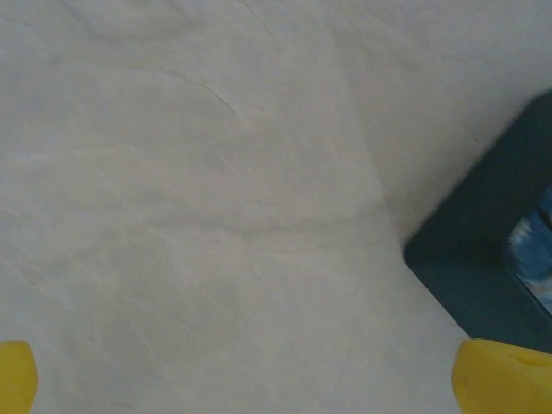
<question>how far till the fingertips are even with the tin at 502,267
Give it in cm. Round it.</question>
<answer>8 centimetres.</answer>
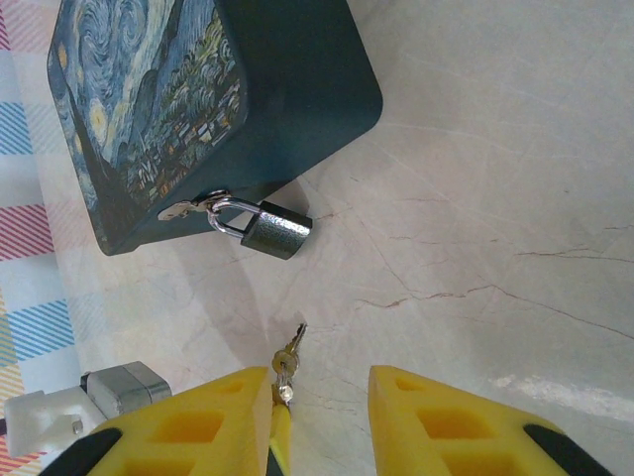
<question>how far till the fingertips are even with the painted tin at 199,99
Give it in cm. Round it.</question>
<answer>7 centimetres.</answer>
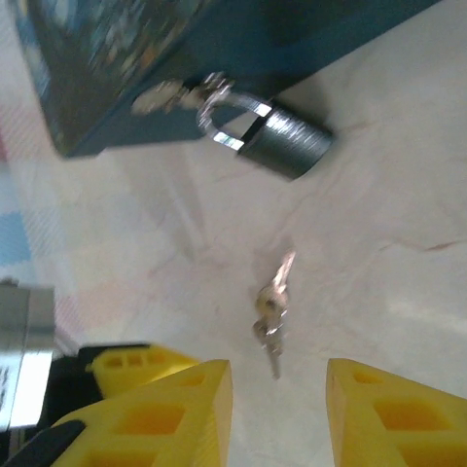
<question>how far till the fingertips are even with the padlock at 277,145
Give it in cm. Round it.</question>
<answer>8 centimetres.</answer>
